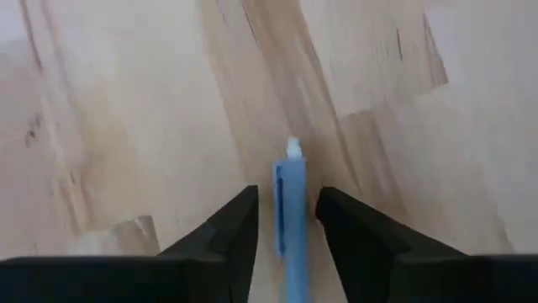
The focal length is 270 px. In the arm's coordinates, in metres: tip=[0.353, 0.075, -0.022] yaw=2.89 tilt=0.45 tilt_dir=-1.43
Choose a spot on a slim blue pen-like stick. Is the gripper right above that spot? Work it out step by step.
Slim blue pen-like stick: pixel (289, 214)
Going straight down, the gripper lands at: (293, 198)
Gap right in the image ≈ -0.003 m
Gap up in the image ≈ -0.006 m
Image right, in the arm's axes = (cos(yaw), sin(yaw)) = (cos(2.89), sin(2.89)) = (-0.969, 0.249)
Image up, in the arm's axes = (-sin(yaw), cos(yaw)) = (-0.249, -0.969)
Move = gap right × image right + gap up × image up = -0.003 × (-0.969, 0.249) + (-0.006) × (-0.249, -0.969) = (0.004, 0.005) m
Target = tip + move = (0.353, 0.075) + (0.004, 0.005) = (0.357, 0.080) m
Length of the move = √(0.004² + 0.005²) = 0.006 m
Lined up (within 0.02 m)? 0.006 < 0.02, so yes
